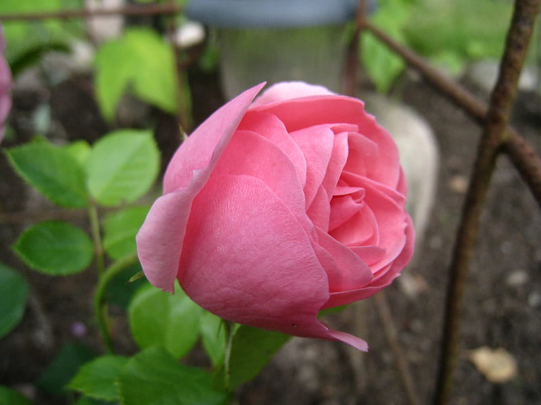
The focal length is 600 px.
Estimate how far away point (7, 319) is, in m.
0.237
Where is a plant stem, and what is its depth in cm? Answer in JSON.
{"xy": [101, 296], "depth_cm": 19.2}
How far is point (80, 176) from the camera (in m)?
0.226
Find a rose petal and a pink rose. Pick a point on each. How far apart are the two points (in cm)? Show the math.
Rose petal: at (184, 191), depth ≈ 13.0 cm
Pink rose: at (280, 212), depth ≈ 13.5 cm
Offset across the image ≈ 2.1 cm
Depth offset = 13.5 - 13.0 = 0.5 cm
Distance = sqrt(offset across the image^2 + depth offset^2) = sqrt(2.1^2 + 0.5^2) = 2.2 cm
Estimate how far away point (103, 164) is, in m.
0.232
